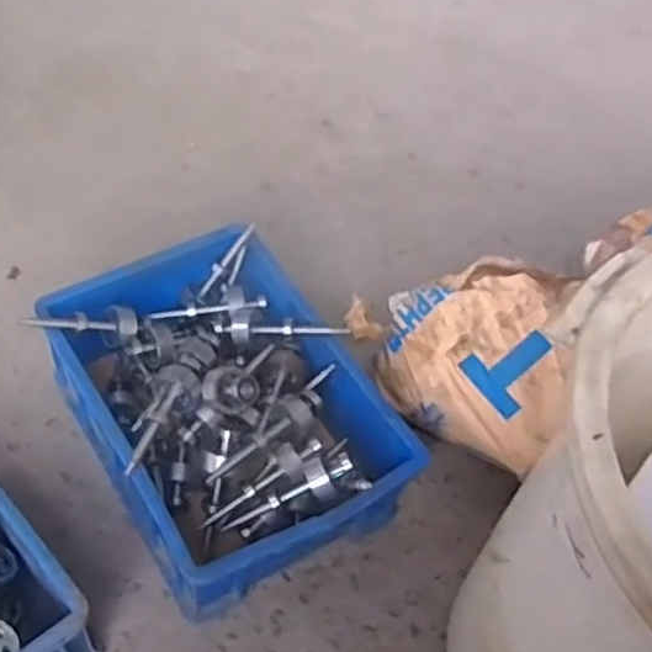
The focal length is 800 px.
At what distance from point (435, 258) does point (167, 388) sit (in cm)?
55.5

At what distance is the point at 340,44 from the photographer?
1558 mm

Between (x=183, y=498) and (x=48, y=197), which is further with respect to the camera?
(x=48, y=197)

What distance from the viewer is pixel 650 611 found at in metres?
0.447

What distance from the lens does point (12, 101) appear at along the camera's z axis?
135.5 centimetres

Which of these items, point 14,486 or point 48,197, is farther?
point 48,197

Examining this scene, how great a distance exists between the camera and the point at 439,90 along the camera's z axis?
149.5cm

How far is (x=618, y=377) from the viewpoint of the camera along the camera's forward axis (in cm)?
69.7

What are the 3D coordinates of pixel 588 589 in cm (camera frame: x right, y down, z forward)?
(17.1, 17.5, 53.7)

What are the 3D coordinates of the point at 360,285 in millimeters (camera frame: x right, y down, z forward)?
(45, -55, 1188)

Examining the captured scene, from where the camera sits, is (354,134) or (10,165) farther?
(354,134)

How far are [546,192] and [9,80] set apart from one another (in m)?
0.921

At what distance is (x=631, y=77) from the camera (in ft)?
5.061

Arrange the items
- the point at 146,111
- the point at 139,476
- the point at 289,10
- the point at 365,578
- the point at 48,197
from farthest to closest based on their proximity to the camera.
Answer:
the point at 289,10 > the point at 146,111 > the point at 48,197 > the point at 365,578 > the point at 139,476

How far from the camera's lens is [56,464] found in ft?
3.090

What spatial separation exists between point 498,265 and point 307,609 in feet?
1.552

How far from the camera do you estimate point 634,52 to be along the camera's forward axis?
1608 mm

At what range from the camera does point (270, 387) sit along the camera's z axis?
37.06 inches

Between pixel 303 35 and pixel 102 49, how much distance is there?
37.5 cm

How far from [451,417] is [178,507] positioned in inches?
13.17

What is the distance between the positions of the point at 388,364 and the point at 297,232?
1.126ft

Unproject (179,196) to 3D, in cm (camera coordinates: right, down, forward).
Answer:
(-23.3, -19.9, 126.2)

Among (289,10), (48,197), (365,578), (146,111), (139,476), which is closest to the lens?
(139,476)
